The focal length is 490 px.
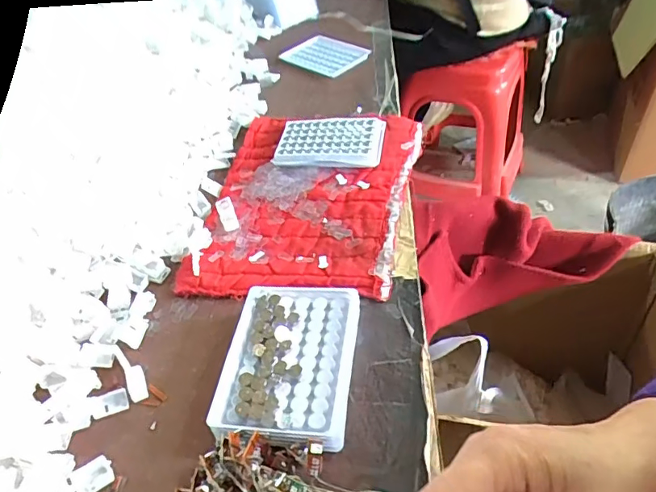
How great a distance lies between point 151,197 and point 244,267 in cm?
16.5

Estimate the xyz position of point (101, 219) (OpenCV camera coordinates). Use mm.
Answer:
(-243, -28, 524)

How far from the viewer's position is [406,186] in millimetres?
555

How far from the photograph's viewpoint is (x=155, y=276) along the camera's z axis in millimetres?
503

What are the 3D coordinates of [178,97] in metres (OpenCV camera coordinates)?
(-0.227, -0.227, 0.746)

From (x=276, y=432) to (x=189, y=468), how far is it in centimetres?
7.5

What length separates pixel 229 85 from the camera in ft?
2.631

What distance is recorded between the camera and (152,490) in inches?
14.03

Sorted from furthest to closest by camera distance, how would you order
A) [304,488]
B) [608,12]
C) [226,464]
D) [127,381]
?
[608,12]
[127,381]
[226,464]
[304,488]

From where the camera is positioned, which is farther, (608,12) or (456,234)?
(608,12)

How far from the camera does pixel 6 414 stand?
0.382 metres

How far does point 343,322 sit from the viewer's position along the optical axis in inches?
16.04

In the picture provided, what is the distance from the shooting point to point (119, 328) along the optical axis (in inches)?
17.99

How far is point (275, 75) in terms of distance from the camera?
81.0 cm

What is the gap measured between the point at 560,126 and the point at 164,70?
165.5 cm

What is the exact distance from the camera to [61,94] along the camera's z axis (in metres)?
0.681

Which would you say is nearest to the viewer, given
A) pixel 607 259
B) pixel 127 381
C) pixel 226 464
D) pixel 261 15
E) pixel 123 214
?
pixel 226 464

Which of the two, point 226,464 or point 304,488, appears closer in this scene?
point 304,488

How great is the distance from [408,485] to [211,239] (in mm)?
314

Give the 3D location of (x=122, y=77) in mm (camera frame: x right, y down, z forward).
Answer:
(-317, -260, 754)

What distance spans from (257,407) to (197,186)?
31.3 cm

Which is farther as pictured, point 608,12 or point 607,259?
point 608,12

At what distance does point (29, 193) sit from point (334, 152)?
33.6 centimetres
